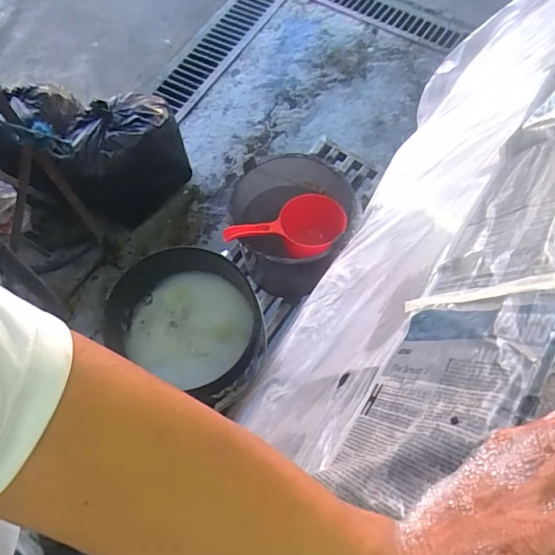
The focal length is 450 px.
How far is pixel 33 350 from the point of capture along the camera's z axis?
0.190 meters

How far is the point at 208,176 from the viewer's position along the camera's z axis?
2.174 m

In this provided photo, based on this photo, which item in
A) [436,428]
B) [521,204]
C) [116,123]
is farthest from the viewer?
[116,123]

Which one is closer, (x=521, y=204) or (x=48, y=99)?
(x=521, y=204)

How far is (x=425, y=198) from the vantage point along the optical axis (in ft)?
2.513

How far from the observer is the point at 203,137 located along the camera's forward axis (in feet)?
7.681

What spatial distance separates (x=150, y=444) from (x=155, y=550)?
0.053 m

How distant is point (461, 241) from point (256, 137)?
6.392ft

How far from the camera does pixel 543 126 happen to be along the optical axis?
0.548 meters

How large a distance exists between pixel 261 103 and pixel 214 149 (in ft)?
1.322

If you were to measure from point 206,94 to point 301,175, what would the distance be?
1.582m

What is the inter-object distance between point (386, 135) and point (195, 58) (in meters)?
1.146

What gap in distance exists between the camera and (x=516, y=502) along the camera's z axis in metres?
0.235

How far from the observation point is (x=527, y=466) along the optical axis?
245 mm

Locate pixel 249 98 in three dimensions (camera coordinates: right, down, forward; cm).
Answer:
(-14.8, -96.5, 240.1)

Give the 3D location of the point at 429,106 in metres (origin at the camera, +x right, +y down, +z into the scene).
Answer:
(0.449, -0.508, 1.323)

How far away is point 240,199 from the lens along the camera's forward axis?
1.192m

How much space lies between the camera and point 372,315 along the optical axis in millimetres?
623

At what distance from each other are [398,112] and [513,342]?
247.8cm

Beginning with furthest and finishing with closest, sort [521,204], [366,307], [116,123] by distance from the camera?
1. [116,123]
2. [366,307]
3. [521,204]

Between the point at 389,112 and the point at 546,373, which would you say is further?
the point at 389,112

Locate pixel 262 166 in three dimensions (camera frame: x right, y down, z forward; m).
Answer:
(-0.036, -0.273, 1.097)

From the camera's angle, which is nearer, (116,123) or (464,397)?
(464,397)
